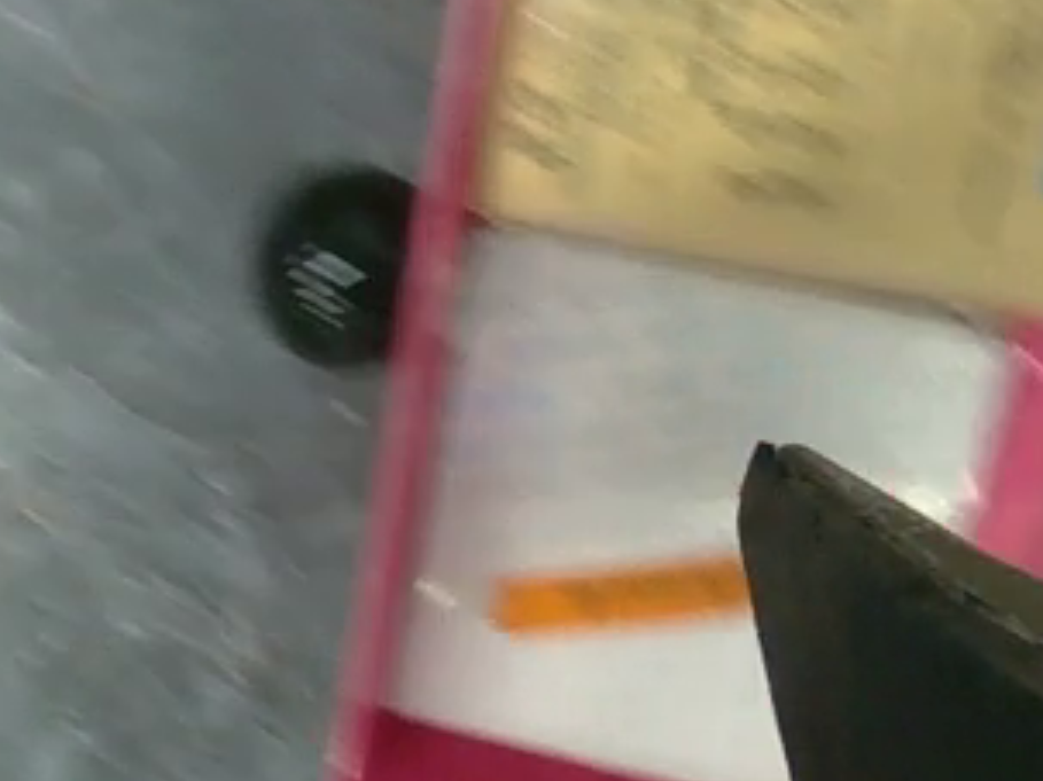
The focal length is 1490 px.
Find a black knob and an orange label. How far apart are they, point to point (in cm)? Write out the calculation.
Black knob: at (332, 263), depth ≈ 20.9 cm
Orange label: at (621, 593), depth ≈ 22.5 cm
Offset across the image ≈ 6.6 cm
Depth offset = 22.5 − 20.9 = 1.6 cm
Straight-line distance = √(offset across the image² + depth offset²) = √(6.6² + 1.6²) = 6.8 cm
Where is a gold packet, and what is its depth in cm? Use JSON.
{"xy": [879, 8], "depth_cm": 18.7}
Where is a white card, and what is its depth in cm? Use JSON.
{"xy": [707, 411], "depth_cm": 21.9}
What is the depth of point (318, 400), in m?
0.262
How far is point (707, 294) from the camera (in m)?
0.215
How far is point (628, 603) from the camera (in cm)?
22.5
